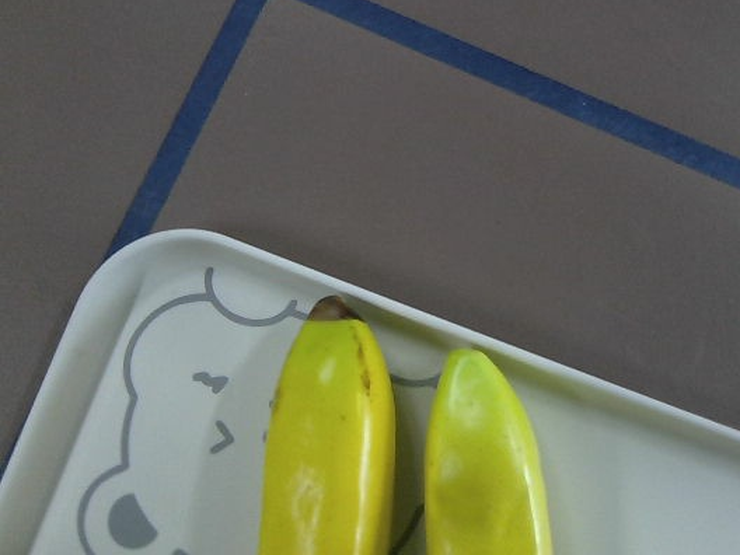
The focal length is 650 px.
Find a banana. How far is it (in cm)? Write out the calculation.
Location: (331, 432)
Opposite edges: (270, 423), (394, 432)
Size in the image = √((394 - 270)² + (432 - 423)²) = 124 px
True size ≈ 3.4 cm
Distance = focal length × true size / size in the image = 650 × 3.4 / 124 = 17.8 cm
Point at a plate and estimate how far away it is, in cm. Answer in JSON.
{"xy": [138, 456], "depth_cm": 20.5}
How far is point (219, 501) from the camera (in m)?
0.204
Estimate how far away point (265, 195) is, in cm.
21.8
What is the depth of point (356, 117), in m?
0.221
